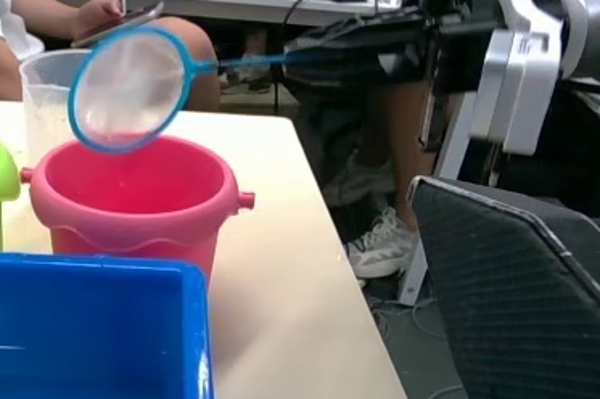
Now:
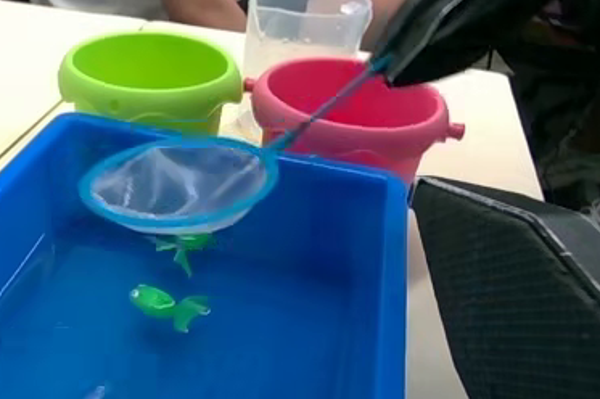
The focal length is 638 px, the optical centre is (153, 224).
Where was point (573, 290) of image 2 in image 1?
on the gripper
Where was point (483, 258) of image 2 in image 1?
on the gripper
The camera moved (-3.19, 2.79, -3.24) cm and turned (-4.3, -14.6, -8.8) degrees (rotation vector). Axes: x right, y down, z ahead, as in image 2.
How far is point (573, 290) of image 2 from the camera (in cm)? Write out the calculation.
Same point in image 1: it moves with the camera, so can't triangulate
Depth by eye: about 6.3 cm
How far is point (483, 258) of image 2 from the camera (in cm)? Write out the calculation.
Same point in image 1: it moves with the camera, so can't triangulate
Depth by eye: about 7.9 cm
